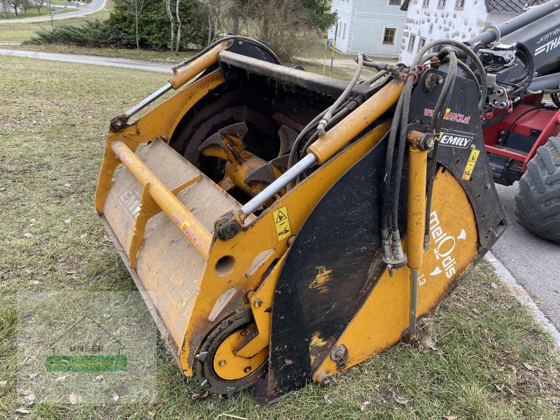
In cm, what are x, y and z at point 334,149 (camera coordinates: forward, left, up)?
(190, -24, 27)

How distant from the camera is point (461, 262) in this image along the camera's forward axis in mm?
2578

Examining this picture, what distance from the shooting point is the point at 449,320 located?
2.93 m

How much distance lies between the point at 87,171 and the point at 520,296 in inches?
178

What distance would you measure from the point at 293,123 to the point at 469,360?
2.02 metres

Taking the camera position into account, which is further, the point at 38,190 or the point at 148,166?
the point at 38,190

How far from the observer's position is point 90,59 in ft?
57.5

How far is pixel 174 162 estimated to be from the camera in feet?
9.55

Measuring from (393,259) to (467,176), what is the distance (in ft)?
2.13

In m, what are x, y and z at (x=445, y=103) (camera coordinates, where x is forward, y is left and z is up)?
(1.98, -0.76, 0.49)

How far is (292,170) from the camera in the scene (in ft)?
6.09

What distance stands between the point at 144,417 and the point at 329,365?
986 mm

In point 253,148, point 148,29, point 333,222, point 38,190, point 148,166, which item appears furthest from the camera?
point 148,29

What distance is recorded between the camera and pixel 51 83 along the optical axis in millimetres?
9422

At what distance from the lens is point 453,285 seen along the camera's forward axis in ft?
8.66

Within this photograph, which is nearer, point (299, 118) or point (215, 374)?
point (215, 374)

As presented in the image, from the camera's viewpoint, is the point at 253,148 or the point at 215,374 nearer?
the point at 215,374

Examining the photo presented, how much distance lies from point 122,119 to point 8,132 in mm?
4106

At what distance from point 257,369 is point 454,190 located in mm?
1403

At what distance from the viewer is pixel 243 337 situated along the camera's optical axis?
204 cm

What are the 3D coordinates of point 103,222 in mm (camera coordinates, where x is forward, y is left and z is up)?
(3148, 1282, -94)

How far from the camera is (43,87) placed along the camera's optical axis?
29.4ft

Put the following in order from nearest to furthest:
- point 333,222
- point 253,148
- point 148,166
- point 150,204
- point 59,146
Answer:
point 333,222 < point 150,204 < point 148,166 < point 253,148 < point 59,146
